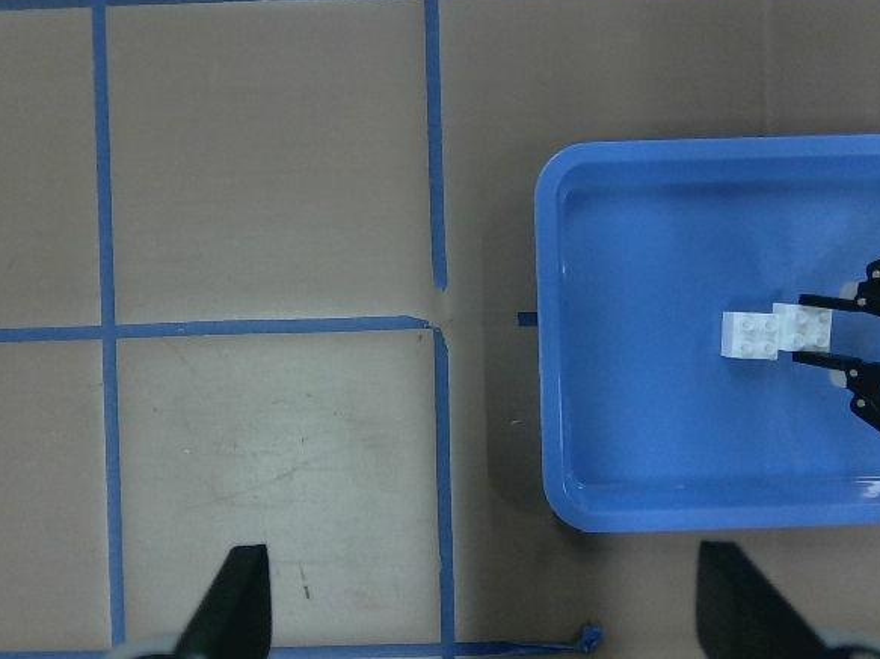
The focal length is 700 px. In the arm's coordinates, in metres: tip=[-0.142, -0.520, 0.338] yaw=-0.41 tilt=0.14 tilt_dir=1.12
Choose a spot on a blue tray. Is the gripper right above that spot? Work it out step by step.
Blue tray: at (661, 236)
Going straight down, the gripper lands at: (451, 391)
Gap right in the picture ≈ 0.153 m
Gap up in the picture ≈ 0.110 m
Picture right, in the arm's axes = (cos(yaw), sin(yaw)) = (cos(-0.41), sin(-0.41)) = (0.917, -0.399)
Picture up, in the arm's axes = (-sin(yaw), cos(yaw)) = (0.399, 0.917)
Move = gap right × picture right + gap up × picture up = 0.153 × (0.917, -0.399) + 0.110 × (0.399, 0.917) = (0.184, 0.040) m
Goal = tip + move = (-0.142, -0.520) + (0.184, 0.040) = (0.042, -0.480) m
Length of the move = √(0.184² + 0.040²) = 0.188 m
Lined up (within 0.02 m)? 0.188 ≥ 0.02, so no
